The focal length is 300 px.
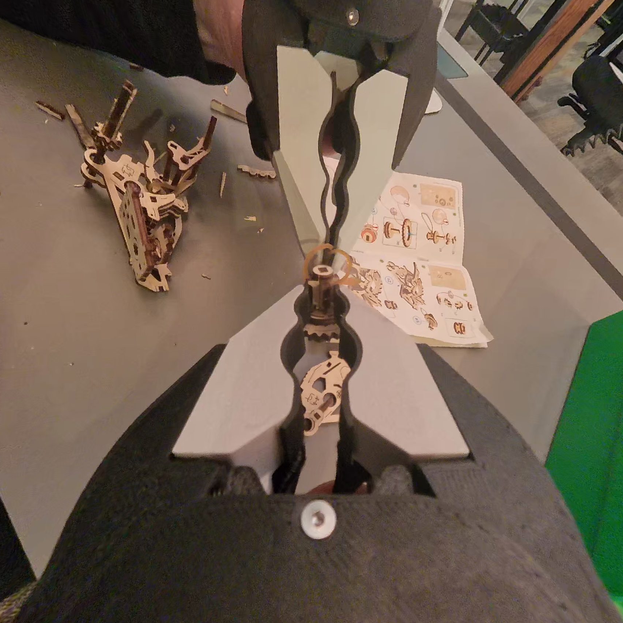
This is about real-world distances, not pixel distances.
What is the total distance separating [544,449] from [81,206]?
395 mm

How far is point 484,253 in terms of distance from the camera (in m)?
0.316

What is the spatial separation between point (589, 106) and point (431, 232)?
1691 mm

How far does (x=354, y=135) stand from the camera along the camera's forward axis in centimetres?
14.2

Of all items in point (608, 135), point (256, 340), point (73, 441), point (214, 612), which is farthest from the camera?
point (608, 135)

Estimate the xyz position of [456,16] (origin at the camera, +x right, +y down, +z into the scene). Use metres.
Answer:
(1.270, -2.567, 2.567)

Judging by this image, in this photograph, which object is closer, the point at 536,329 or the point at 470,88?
the point at 536,329

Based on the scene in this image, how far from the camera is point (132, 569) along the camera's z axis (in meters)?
0.044

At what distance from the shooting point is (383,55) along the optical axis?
0.448 ft

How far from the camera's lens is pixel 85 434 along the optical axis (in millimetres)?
157

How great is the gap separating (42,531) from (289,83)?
23.0 cm

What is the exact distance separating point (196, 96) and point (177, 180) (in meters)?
0.137

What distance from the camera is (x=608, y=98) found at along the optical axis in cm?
130.4

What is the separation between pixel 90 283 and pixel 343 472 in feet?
0.642

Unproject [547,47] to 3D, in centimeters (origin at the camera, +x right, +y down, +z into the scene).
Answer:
(153.9, -170.6, 188.2)

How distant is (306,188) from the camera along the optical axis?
14.2 cm

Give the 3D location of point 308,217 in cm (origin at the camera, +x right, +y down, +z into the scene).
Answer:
(-0.1, -4.5, 14.5)

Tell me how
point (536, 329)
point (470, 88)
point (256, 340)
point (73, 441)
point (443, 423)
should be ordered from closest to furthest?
point (443, 423), point (256, 340), point (73, 441), point (536, 329), point (470, 88)

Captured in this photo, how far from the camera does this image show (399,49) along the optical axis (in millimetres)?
137

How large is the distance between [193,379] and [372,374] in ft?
0.161

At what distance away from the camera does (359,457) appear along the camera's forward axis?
2.88 inches

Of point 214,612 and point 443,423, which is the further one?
point 443,423

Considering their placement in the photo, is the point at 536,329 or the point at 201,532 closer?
the point at 201,532
